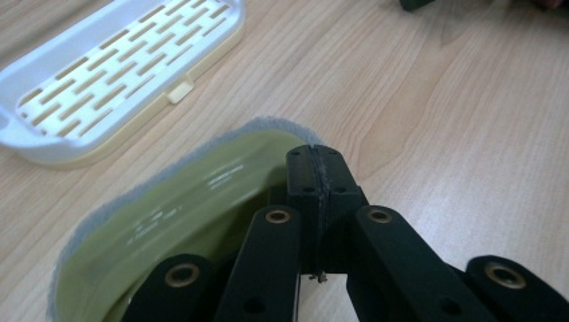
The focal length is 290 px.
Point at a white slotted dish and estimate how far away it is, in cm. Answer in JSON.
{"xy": [95, 82], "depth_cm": 17.2}
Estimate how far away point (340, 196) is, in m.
0.084
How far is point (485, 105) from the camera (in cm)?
18.5
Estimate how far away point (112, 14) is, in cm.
18.3
